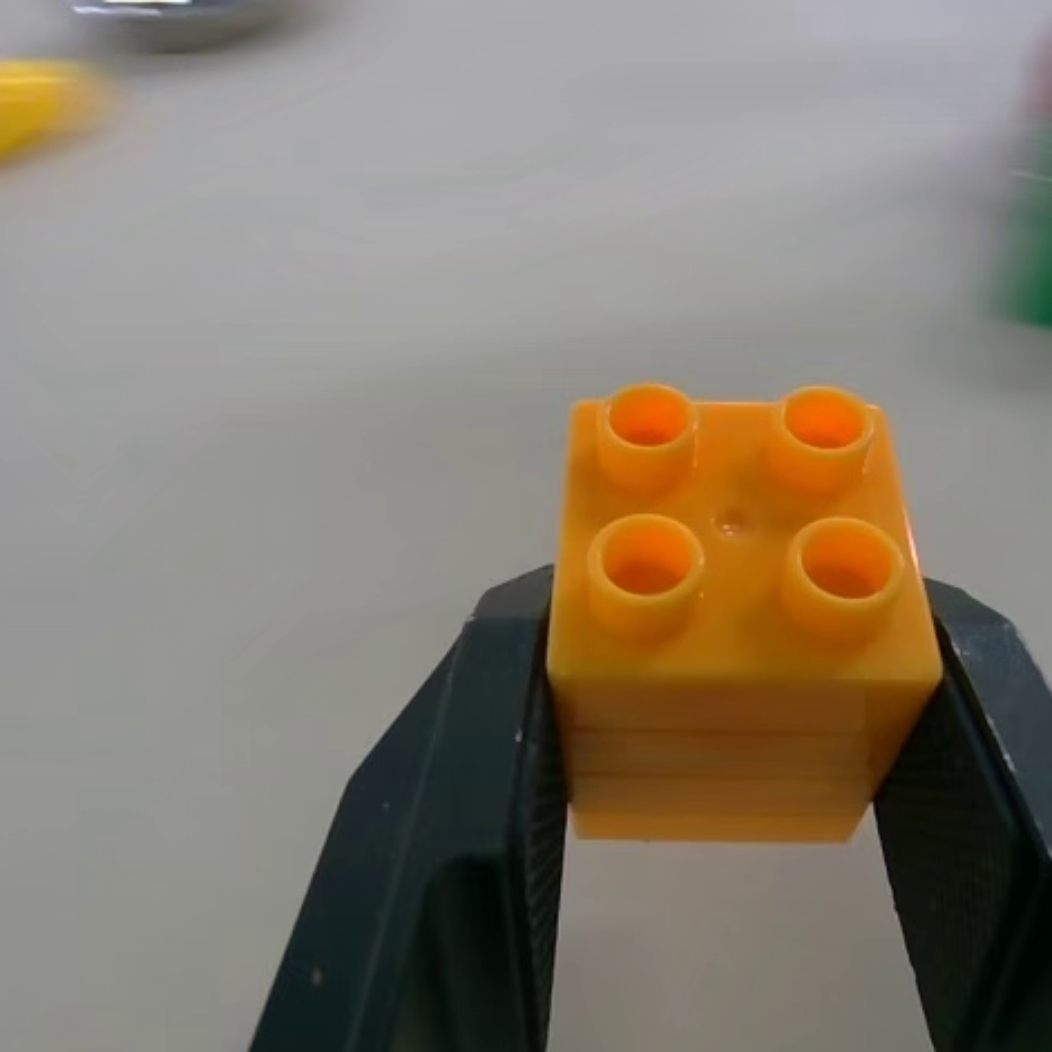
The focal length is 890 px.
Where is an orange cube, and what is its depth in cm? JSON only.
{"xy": [747, 668], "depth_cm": 7.3}
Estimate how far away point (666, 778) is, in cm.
8.5
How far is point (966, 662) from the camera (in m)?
0.073
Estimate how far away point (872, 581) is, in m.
0.077
